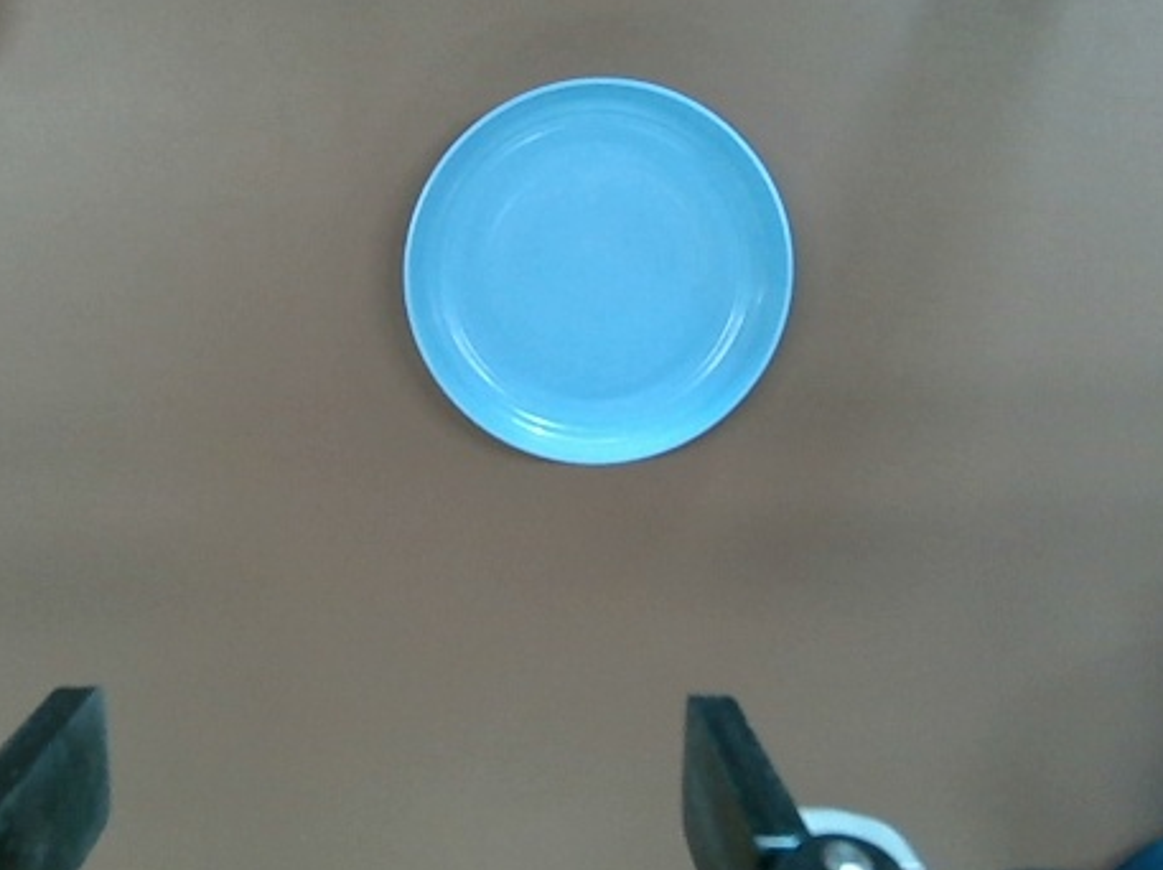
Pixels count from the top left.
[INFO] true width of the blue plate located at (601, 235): 7.9 in
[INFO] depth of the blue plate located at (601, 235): 20.6 in
